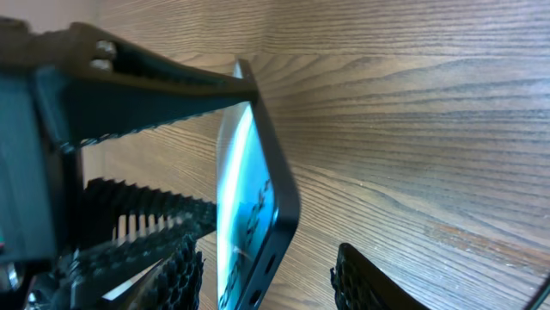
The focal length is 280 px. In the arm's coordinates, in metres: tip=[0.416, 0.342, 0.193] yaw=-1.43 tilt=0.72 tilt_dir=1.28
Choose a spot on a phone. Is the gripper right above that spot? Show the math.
Phone: at (259, 199)
Going straight down, the gripper lands at: (271, 256)
Offset right in the image ≈ -0.004 m
Offset up in the image ≈ 0.020 m
Image right, in the arm's axes = (cos(yaw), sin(yaw)) = (cos(-1.43), sin(-1.43)) = (0.140, -0.990)
Image up, in the arm's axes = (-sin(yaw), cos(yaw)) = (0.990, 0.140)
Move = offset right × image right + offset up × image up = -0.004 × (0.140, -0.990) + 0.020 × (0.990, 0.140) = (0.019, 0.007) m
Goal = tip + move = (0.416, 0.342) + (0.019, 0.007) = (0.435, 0.349) m
Distance to move = √(0.019² + 0.007²) = 0.02025 m
Lined up (within 0.02 m)? 0.02025 ≥ 0.02, so no
